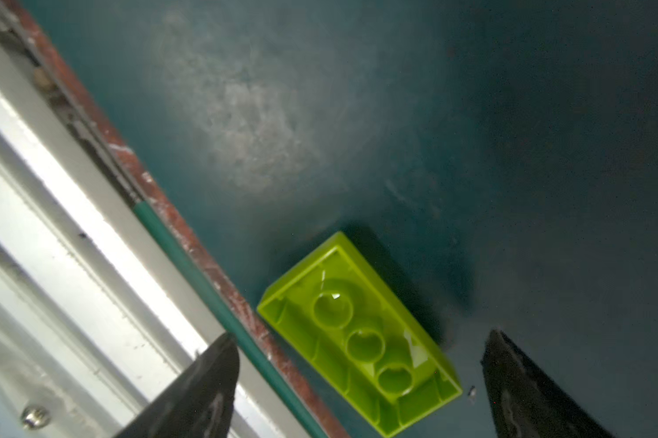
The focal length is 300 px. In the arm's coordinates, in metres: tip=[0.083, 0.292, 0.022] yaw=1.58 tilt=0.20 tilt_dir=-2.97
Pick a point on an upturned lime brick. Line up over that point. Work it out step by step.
Upturned lime brick: at (364, 346)
Spot straight below the gripper: (358, 346)
Offset right in the image: about 0.002 m
Offset up in the image: about -0.002 m
Image right, in the arm's axes = (cos(yaw), sin(yaw)) = (cos(1.58), sin(1.58)) = (-0.009, 1.000)
Image up, in the arm's axes = (-sin(yaw), cos(yaw)) = (-1.000, -0.009)
Move = offset right * image right + offset up * image up = 0.002 * (-0.009, 1.000) + (-0.002) * (-1.000, -0.009) = (0.002, 0.002) m
Target = tip + move = (0.083, 0.292) + (0.002, 0.002) = (0.085, 0.294) m
Length of the move = sqrt(0.002^2 + 0.002^2) = 0.003 m
Lined up already (within 0.02 m)? 0.003 < 0.02, so yes
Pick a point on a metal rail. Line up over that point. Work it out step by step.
Metal rail: at (62, 206)
Spot straight below the gripper: (358, 346)
Offset right in the image: about -0.098 m
Offset up in the image: about 0.041 m
Image right, in the arm's axes = (cos(yaw), sin(yaw)) = (cos(1.58), sin(1.58)) = (-0.009, 1.000)
Image up, in the arm's axes = (-sin(yaw), cos(yaw)) = (-1.000, -0.009)
Move = offset right * image right + offset up * image up = -0.098 * (-0.009, 1.000) + 0.041 * (-1.000, -0.009) = (-0.040, -0.098) m
Target = tip + move = (0.083, 0.292) + (-0.040, -0.098) = (0.043, 0.194) m
Length of the move = sqrt((-0.040)^2 + (-0.098)^2) = 0.106 m
Lined up already (within 0.02 m)? 0.106 >= 0.02, so no
